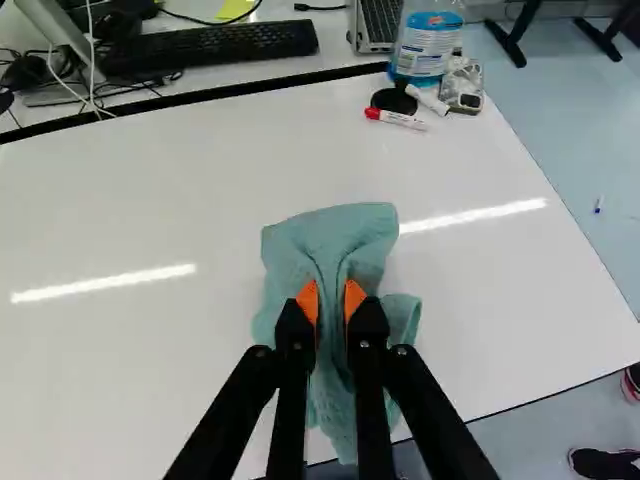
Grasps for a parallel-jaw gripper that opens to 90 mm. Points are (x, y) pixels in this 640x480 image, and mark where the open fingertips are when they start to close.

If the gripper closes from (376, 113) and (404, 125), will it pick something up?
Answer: No

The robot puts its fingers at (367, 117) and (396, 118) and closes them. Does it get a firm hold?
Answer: No

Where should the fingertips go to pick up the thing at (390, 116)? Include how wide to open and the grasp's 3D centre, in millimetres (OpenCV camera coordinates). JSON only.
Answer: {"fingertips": [[377, 127], [385, 108]], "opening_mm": 52, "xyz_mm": [96, -236, 429]}

